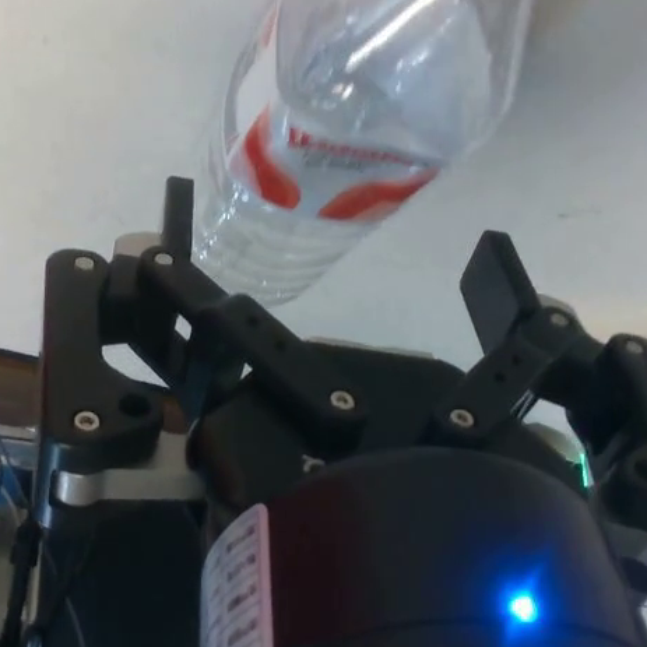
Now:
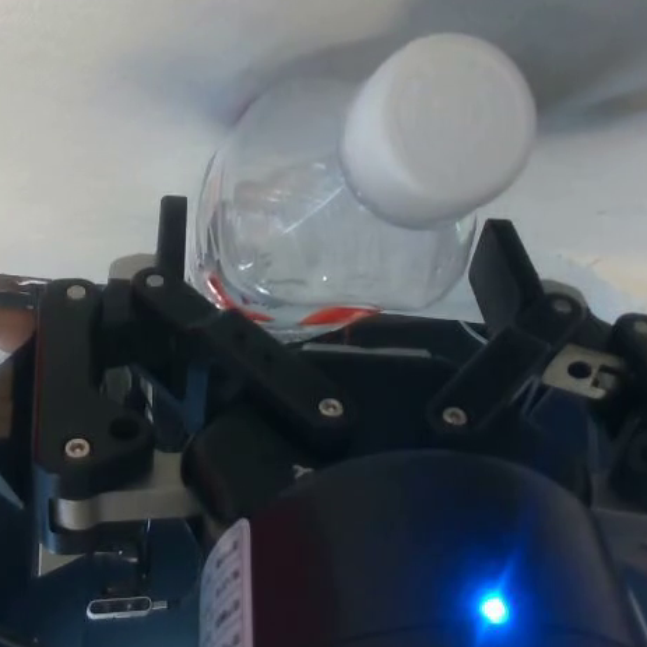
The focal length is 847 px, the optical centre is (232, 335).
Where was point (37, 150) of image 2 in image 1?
[54, 61]
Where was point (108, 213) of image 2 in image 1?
[87, 196]
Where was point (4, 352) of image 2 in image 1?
out of view
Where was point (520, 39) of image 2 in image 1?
out of view
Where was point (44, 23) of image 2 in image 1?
out of view
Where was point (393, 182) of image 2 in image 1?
out of view
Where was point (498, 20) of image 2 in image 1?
out of view
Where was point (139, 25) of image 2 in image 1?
out of view
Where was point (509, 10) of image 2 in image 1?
out of view
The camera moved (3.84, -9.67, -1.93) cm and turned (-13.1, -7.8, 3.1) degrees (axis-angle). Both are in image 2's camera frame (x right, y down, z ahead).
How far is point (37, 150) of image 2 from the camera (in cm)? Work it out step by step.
Same point in image 1: (54, 61)
Lens distortion: small
With the camera's turn undone = (54, 61) rotated by (13.1, 7.8, -3.1) degrees = (138, -157)
Shift in y = -157 - 150 = -307 px
Pixels from centre = -157 - 335 = -492 px
Depth = (focal length * move down - pixels from centre * move ahead) / shift = (847 * (-9.67) - (-492) * (-1.93)) / (-307) = (-8190.49 - 949.56) / (-307) = -9140.05 / (-307) = 29.8 cm
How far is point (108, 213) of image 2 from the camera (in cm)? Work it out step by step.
Same point in image 1: (87, 196)
Lens distortion: small
With the camera's turn undone = (87, 196) rotated by (13.1, 7.8, -3.1) degrees = (185, -5)
Shift in y = -5 - 213 = -218 px
Pixels from centre = -5 - 335 = -340 px
Depth = (focal length * move down - pixels from centre * move ahead) / shift = (847 * (-9.67) - (-340) * (-1.93)) / (-218) = (-8190.49 - 656.2) / (-218) = -8846.69 / (-218) = 40.6 cm
